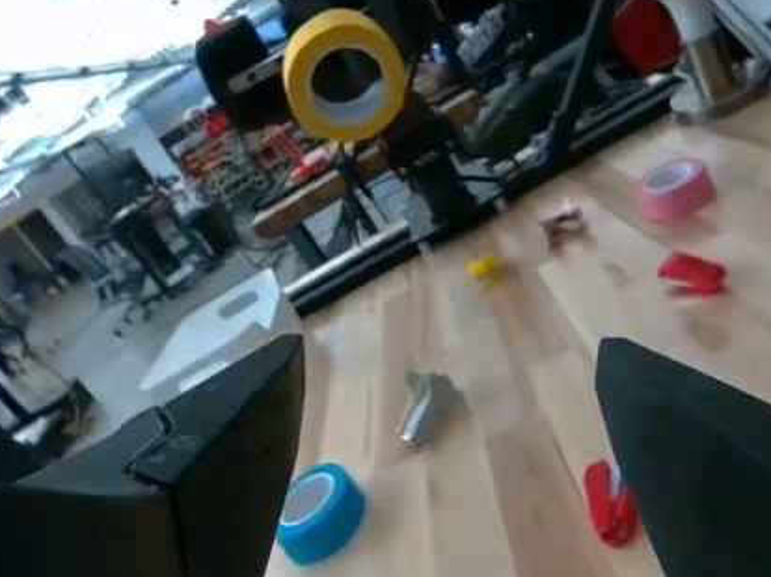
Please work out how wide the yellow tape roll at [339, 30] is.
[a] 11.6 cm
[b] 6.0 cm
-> b
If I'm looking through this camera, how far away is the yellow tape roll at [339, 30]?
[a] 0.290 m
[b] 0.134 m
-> a
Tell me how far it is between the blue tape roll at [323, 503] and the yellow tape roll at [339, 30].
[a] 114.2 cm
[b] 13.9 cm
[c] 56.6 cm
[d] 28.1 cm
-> d
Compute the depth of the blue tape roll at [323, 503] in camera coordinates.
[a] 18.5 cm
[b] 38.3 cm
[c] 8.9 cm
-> b
